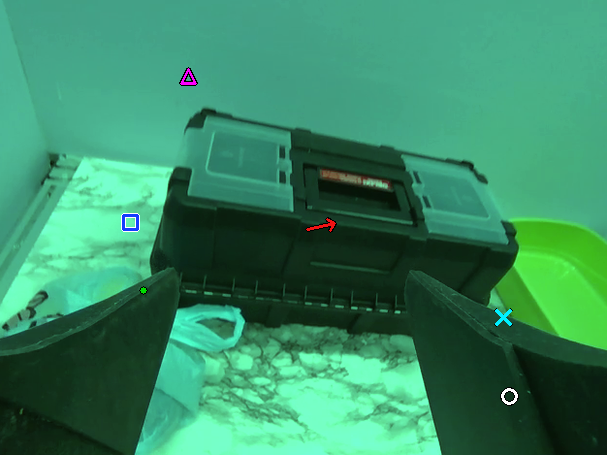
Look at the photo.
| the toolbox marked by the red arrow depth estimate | 15 inches. |
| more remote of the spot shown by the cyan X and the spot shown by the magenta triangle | The spot shown by the magenta triangle. |
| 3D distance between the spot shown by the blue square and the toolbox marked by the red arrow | 14 inches. |
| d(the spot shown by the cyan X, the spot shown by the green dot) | 4 inches. |
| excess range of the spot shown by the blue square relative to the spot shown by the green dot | 18 inches. |
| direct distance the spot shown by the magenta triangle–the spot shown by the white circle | 24 inches. |
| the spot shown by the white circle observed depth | 3 inches. |
